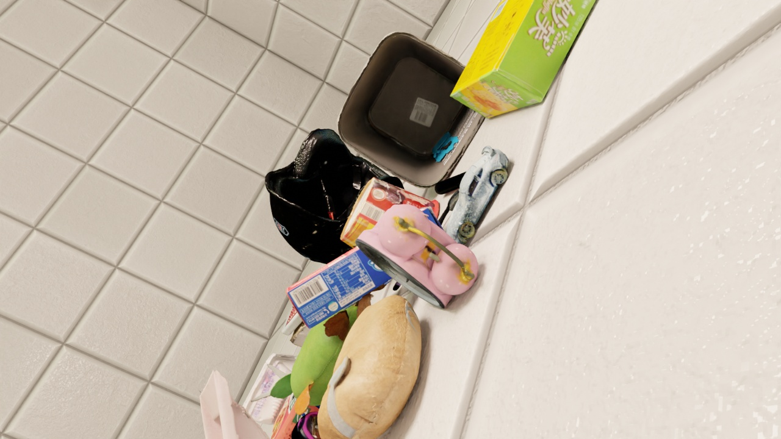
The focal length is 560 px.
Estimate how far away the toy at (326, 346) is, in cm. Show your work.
Opposite edges: (370, 293), (295, 408)
True span ≈ 19.8 cm
Apparent span = √((370 - 295)² + (408 - 293)²) = 137 px
Distance from the camera = focal length × true span / apparent span = 560 × 19.8 / 137 = 80.9 cm
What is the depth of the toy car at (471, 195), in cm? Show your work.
Opposite edges: (502, 151), (451, 237)
True span ≈ 11.4 cm
Apparent span = √((502 - 451)² + (237 - 151)²) = 100 px
Distance from the camera = focal length × true span / apparent span = 560 × 11.4 / 100 = 63.8 cm
